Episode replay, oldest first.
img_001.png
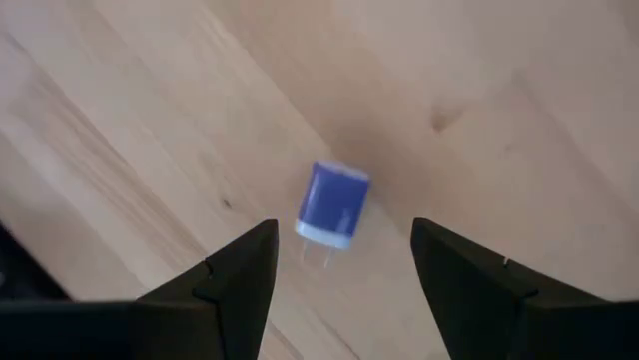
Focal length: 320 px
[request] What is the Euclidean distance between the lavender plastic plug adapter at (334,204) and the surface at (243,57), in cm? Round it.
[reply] Approx. 9 centimetres
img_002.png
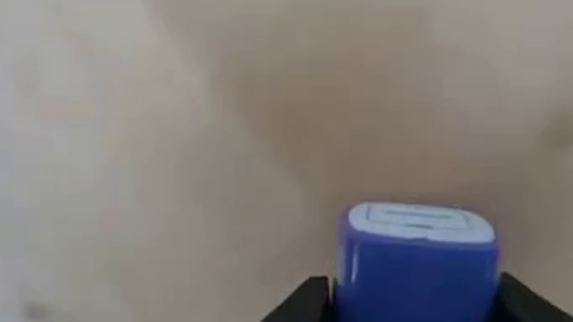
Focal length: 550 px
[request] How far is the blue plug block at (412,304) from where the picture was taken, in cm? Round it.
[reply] Approx. 9 centimetres
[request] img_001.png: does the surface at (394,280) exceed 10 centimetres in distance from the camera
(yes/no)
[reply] Yes
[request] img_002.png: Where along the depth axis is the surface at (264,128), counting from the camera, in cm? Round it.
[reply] Approx. 12 centimetres
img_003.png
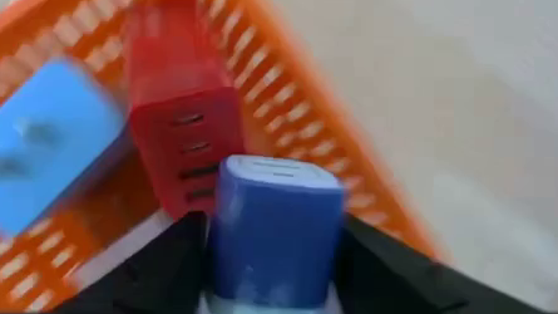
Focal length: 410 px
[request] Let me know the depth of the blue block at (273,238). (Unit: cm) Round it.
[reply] Approx. 9 centimetres
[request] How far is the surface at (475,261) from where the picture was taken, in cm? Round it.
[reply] Approx. 18 centimetres
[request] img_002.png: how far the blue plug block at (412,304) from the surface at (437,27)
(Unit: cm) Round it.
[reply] Approx. 6 centimetres
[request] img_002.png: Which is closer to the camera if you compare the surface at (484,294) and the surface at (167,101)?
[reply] The surface at (484,294)
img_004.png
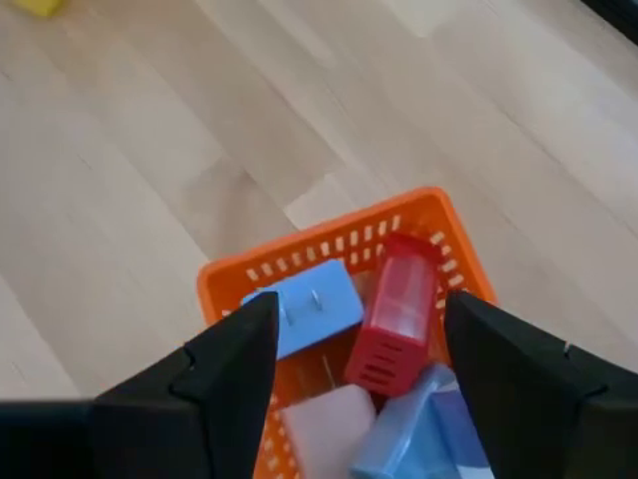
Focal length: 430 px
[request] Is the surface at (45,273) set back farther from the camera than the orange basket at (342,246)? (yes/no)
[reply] Yes
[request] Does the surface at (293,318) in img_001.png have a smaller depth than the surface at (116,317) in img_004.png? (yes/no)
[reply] Yes
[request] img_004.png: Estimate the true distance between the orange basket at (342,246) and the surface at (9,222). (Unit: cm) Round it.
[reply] Approx. 19 centimetres
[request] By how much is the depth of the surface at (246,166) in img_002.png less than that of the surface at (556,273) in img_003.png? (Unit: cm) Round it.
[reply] 7 centimetres
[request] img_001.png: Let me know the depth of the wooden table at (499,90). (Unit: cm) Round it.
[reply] Approx. 16 centimetres
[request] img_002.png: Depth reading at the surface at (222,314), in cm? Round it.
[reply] Approx. 12 centimetres
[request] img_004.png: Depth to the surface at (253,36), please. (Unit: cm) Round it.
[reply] Approx. 27 centimetres
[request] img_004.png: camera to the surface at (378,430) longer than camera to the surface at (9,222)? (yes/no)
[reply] No
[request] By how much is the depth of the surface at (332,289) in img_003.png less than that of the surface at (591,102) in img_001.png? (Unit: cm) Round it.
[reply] 6 centimetres
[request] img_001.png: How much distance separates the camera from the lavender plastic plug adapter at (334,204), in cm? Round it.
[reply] Approx. 15 centimetres
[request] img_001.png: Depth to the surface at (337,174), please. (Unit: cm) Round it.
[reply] Approx. 14 centimetres
